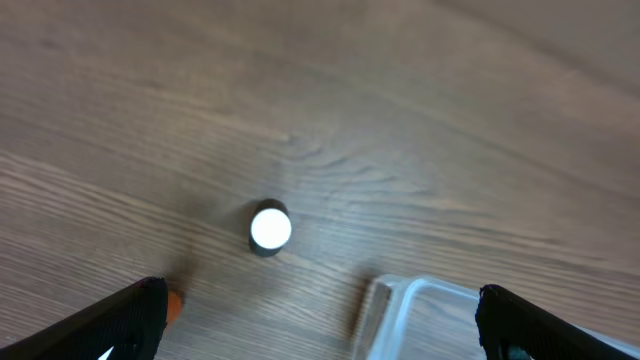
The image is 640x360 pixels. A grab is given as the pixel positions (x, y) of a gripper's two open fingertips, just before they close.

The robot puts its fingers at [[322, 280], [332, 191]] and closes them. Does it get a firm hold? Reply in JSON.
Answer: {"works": false, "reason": "misses"}

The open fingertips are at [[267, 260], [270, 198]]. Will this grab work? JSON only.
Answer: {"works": true}

